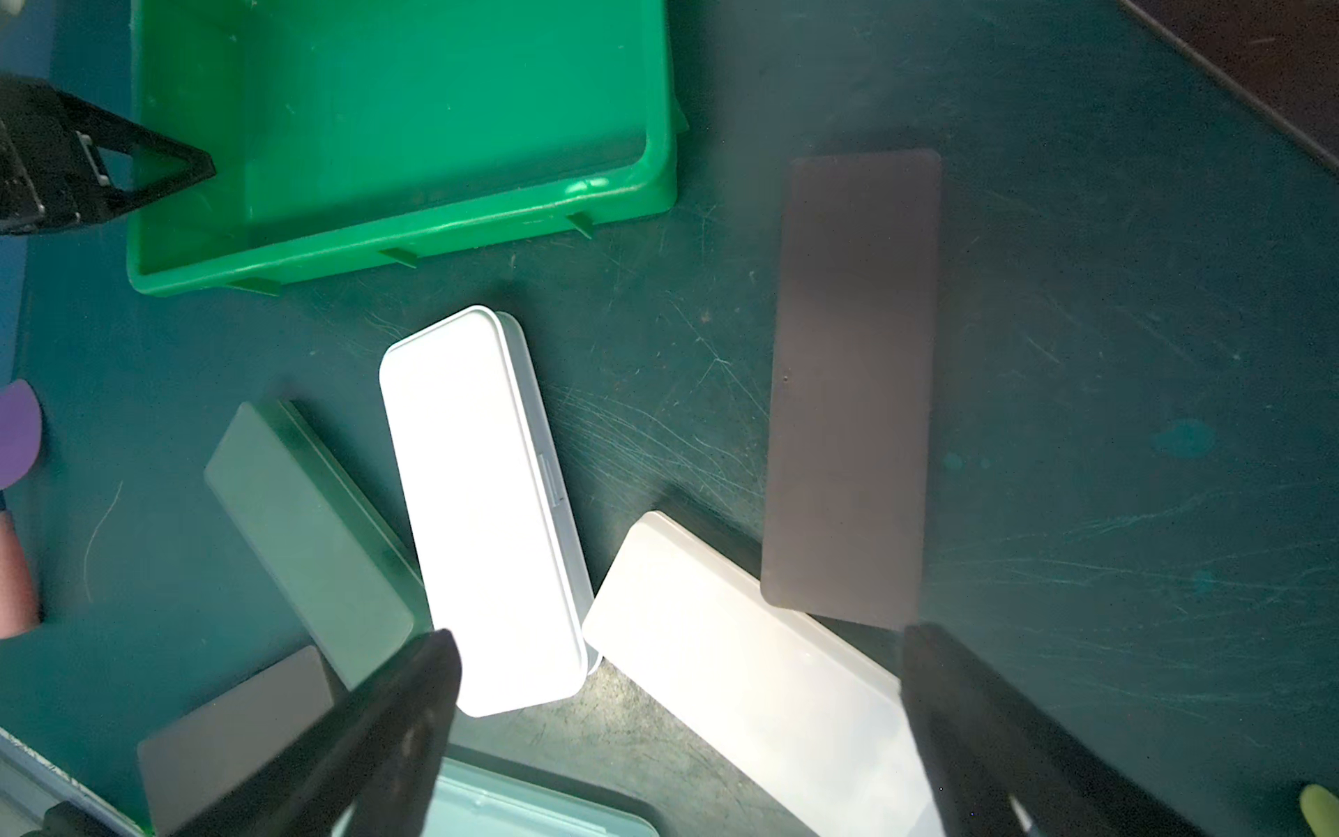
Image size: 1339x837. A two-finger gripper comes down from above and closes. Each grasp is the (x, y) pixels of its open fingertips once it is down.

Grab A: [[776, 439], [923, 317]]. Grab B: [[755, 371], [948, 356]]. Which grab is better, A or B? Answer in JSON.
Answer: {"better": "B", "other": "too_narrow"}

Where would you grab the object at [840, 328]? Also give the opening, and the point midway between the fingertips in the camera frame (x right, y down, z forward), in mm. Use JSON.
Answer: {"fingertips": [[752, 384], [951, 393]], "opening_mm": 89, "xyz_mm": [85, -5, 225]}

